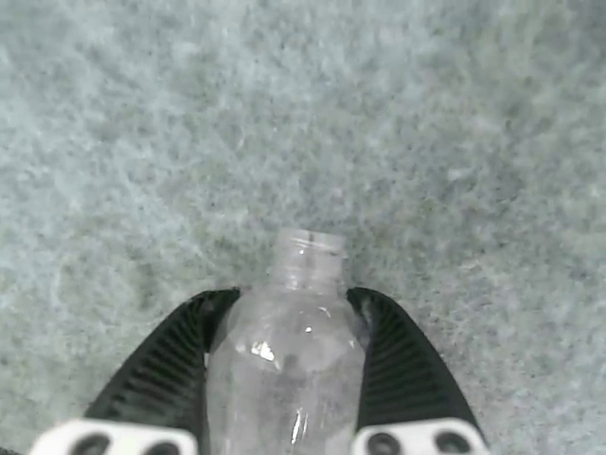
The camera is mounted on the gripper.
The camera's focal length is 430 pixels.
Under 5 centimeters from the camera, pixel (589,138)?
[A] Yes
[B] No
B
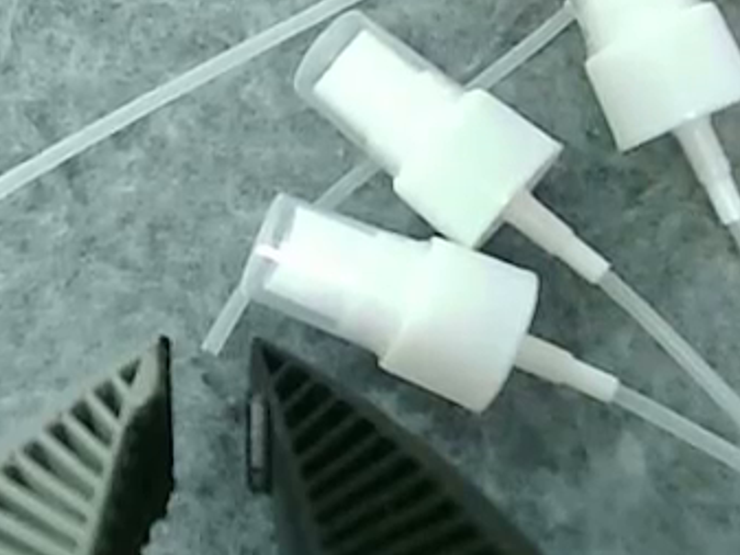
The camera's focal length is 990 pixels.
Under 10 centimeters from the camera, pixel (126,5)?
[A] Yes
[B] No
B
